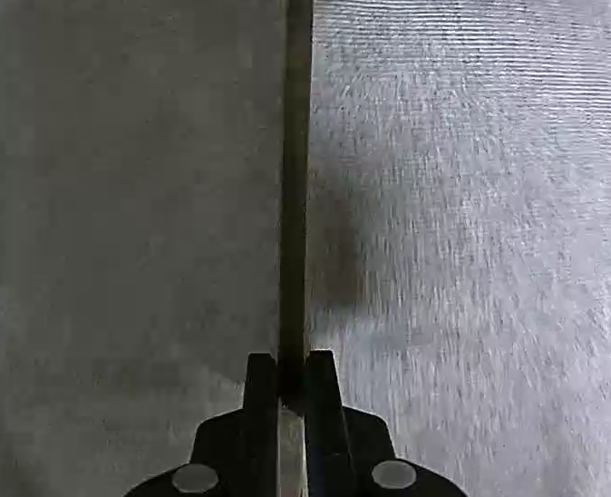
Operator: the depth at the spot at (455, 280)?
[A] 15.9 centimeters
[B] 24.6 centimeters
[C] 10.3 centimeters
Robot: A
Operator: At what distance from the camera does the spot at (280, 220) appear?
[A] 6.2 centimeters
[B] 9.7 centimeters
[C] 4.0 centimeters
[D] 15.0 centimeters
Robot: D
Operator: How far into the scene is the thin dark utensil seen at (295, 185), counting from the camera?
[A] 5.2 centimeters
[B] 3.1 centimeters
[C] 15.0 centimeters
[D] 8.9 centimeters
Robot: C
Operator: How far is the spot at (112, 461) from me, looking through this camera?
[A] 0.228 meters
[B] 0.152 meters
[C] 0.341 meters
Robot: B
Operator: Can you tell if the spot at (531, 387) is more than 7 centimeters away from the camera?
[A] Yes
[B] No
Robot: A
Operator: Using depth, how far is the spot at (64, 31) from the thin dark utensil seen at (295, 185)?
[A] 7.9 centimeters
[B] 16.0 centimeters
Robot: A
